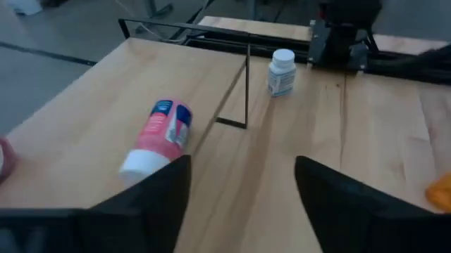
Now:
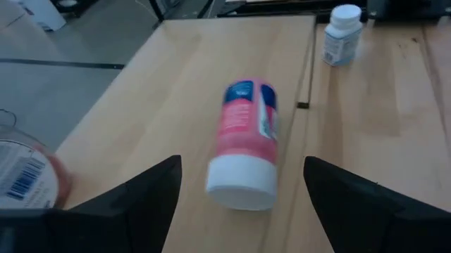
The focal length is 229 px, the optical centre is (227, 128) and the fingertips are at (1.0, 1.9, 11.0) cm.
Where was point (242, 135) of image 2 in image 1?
[153, 137]
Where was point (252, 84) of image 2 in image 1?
[172, 103]
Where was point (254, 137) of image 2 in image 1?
[160, 140]
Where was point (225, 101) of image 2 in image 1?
[152, 112]
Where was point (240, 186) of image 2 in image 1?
[135, 169]
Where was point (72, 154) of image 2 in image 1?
[21, 140]
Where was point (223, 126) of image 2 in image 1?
[143, 130]
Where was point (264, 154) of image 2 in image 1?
[165, 152]
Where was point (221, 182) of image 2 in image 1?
[128, 167]
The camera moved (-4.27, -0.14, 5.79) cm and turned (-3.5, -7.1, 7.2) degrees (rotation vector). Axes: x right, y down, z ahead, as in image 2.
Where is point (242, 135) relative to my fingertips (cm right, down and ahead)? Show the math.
Match in image 1: (153, 137)
Lens distortion: small
With the camera's turn undone = (153, 137) rotated by (3.5, 7.1, -7.2) degrees = (184, 130)
Disparity in x = 184 - 242 = -58 px
Pixels from centre = 184 - 227 = -43 px
Depth = (focal length × move right - pixels from centre × move ahead) / disparity = (229 × (-4.27) - (-43) × 5.79) / (-58) = (-977.83 - (-248.97)) / (-58) = -728.86 / (-58) = 12.6 cm
Right of the camera = (x - centre x) × depth / focal length = (242 - 227) × 12.6 / 229 = 0.8 cm
Down from the camera = (y - centre y) × depth / focal length = (135 - 128) × 12.6 / 229 = 0.4 cm
From the fingertips = (right, down, depth) - fingertips = (0.8, 0.4, 12.6) - (1.0, 1.9, 11.0) = (-0.2, -1.5, 1.6) cm
Is that point where the fingertips would close? no
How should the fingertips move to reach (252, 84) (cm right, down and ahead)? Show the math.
Match in image 1: (172, 103)
Lens distortion: small
With the camera's turn undone = (172, 103) rotated by (3.5, 7.1, -7.2) degrees = (197, 95)
Disparity in x = 197 - 252 = -55 px
Pixels from centre = 197 - 227 = -30 px
Depth = (focal length × move right - pixels from centre × move ahead) / disparity = (229 × (-4.27) - (-30) × 5.79) / (-55) = (-977.83 - (-173.7)) / (-55) = -804.13 / (-55) = 14.6 cm
Right of the camera = (x - centre x) × depth / focal length = (252 - 227) × 14.6 / 229 = 1.6 cm
Down from the camera = (y - centre y) × depth / focal length = (84 - 128) × 14.6 / 229 = -2.8 cm
From the fingertips = (right, down, depth) - fingertips = (1.6, -2.8, 14.6) - (1.0, 1.9, 11.0) = (0.6, -4.7, 3.6) cm
Is that point where the fingertips would close? no
